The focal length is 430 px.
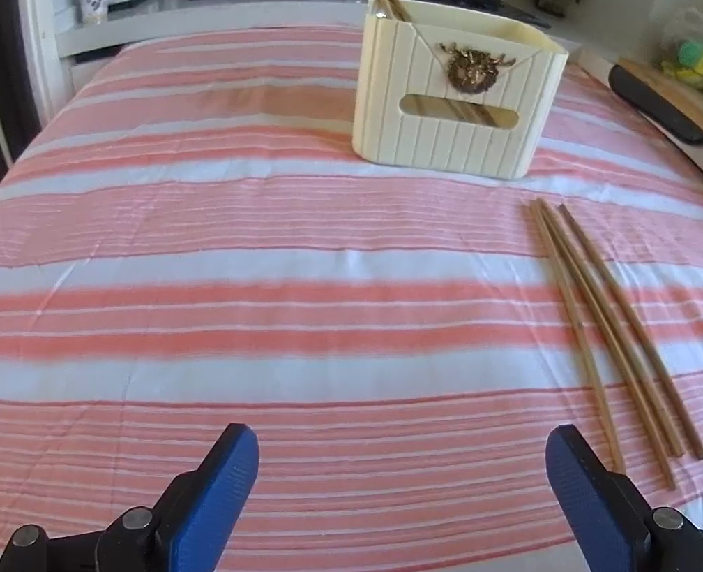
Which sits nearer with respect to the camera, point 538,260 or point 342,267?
point 342,267

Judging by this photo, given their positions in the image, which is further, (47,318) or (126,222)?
(126,222)

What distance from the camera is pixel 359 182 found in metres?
0.327

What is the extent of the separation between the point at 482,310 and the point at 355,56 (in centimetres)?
47.0

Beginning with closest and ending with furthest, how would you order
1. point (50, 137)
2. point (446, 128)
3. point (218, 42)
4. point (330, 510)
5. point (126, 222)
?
point (330, 510) < point (126, 222) < point (446, 128) < point (50, 137) < point (218, 42)

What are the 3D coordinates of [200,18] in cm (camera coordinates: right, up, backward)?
(-27.2, 46.2, -61.0)

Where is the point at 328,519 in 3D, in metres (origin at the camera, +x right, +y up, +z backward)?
(-0.012, -0.096, -0.160)

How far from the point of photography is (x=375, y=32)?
27.7cm

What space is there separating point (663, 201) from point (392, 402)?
0.392 metres

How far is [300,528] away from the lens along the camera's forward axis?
0.157m

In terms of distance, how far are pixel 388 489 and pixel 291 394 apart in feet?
0.211

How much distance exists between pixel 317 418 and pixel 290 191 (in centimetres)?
18.1

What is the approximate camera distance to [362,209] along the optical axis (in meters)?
0.305

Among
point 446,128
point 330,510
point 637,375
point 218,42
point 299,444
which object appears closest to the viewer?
point 330,510

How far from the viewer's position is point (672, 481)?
0.166 m

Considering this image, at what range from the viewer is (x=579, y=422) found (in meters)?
0.197

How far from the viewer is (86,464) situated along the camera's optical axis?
0.538 feet

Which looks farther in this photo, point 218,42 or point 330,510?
point 218,42

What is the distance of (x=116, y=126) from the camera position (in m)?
0.380

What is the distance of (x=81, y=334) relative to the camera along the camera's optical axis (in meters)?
0.214

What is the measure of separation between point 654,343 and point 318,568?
0.829ft

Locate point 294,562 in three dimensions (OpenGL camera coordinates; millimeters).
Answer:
(-26, -109, -146)

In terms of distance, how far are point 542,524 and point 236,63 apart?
1.926 ft
